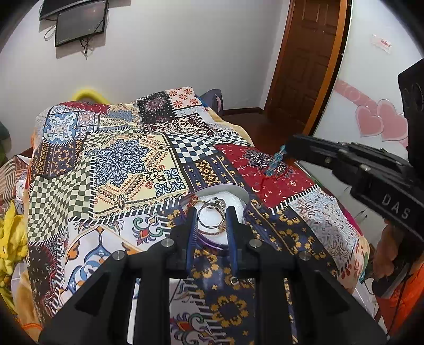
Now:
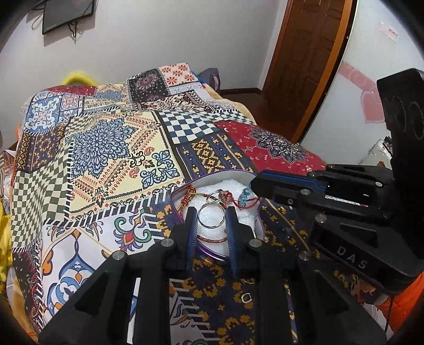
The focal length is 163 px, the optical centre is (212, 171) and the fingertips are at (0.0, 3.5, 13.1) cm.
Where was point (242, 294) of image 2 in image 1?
[231, 277]
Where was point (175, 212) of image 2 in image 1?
[182, 214]
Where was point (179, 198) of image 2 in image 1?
[185, 204]
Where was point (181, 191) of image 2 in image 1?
[186, 199]
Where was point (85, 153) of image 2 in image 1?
[106, 167]
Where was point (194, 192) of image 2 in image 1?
[196, 200]
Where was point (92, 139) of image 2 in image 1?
[112, 155]
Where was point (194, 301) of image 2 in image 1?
[193, 281]
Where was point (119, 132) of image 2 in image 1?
[136, 151]
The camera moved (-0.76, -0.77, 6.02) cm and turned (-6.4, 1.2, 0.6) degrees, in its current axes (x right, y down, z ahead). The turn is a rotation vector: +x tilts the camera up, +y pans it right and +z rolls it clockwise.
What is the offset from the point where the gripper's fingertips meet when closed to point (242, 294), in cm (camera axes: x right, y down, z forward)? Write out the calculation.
Same point in image 1: (231, 277)
Lens distortion: too large to triangulate
Depth ≈ 12.1 cm
Right of the camera ≈ 2.8 cm
Down from the camera ≈ 11.6 cm
From the fingertips = (right, down, depth) − fingertips = (2.8, 11.6, 12.1) − (0.0, 3.5, 13.1) = (2.8, 8.1, -1.0) cm
Would closing now pinch that exact spot? no
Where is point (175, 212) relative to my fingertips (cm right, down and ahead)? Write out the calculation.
Same point in image 1: (182, 214)
Lens distortion: small
Corrected for the turn = (182, 214) rotated by (6.4, -1.2, -0.6) degrees = (180, 195)
Disparity in y = 195 − 212 = -17 px
Pixels from centre = 195 − 171 = 24 px
Depth = (focal length × move down − pixels from centre × move ahead) ÷ disparity = (163 × (-0.77) − 24 × 6.02) ÷ (-17) = (-125.51 − 144.48) ÷ (-17) = -269.99 ÷ (-17) = 15.9 cm
Right of the camera = (x − centre x) × depth ÷ focal length = (175 − 212) × 15.9 ÷ 163 = -3.6 cm
Down from the camera = (y − centre y) × depth ÷ focal length = (212 − 171) × 15.9 ÷ 163 = 4.0 cm
From the fingertips = (right, down, depth) − fingertips = (-3.6, 4.0, 15.9) − (0.0, 3.5, 13.1) = (-3.6, 0.5, 2.8) cm
Would closing now pinch that exact spot? no
